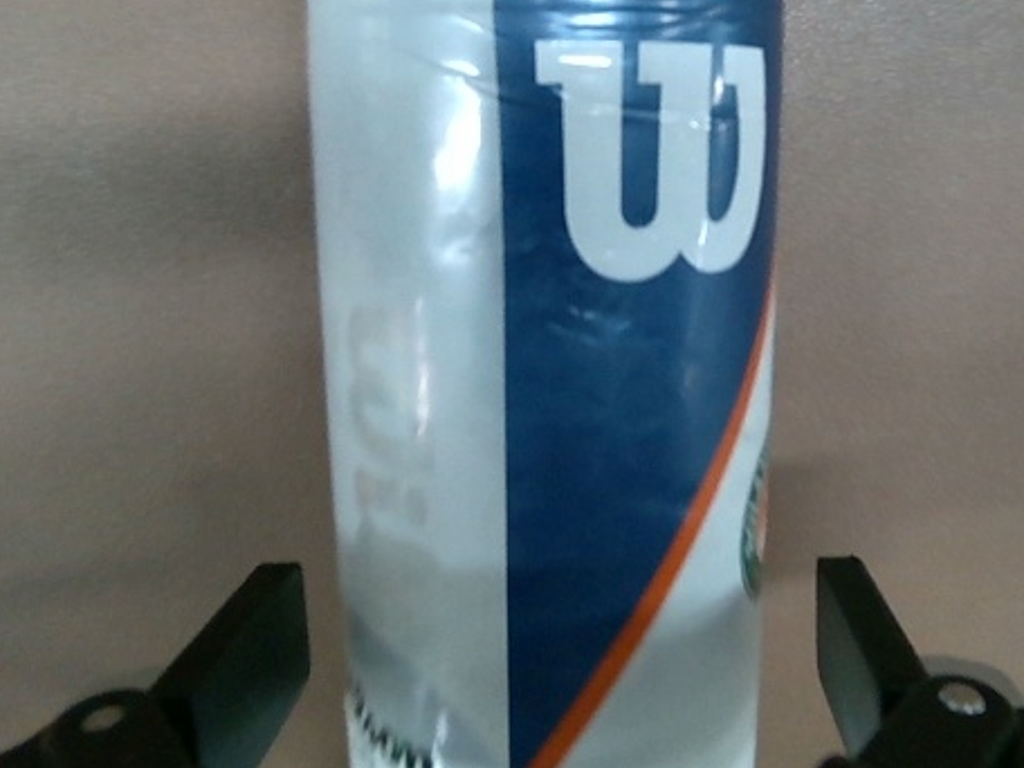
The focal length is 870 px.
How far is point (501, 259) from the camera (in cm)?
10.7
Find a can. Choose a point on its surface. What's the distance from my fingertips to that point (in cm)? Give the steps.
Where the fingertips would meet: at (563, 575), depth ≈ 16.4 cm
Can: at (549, 41), depth ≈ 10.3 cm
Ahead = object depth - fingertip depth = 10.3 - 16.4 = -6.1 cm
Right of the fingertips ≈ 0.2 cm
Down from the fingertips ≈ -8.6 cm
Straight-line distance = sqrt(ahead^2 + right^2 + down^2) = sqrt((-6.1)^2 + 0.2^2 + (-8.6)^2) = 10.5 cm
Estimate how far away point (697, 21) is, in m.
0.107
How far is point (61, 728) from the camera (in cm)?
10.2
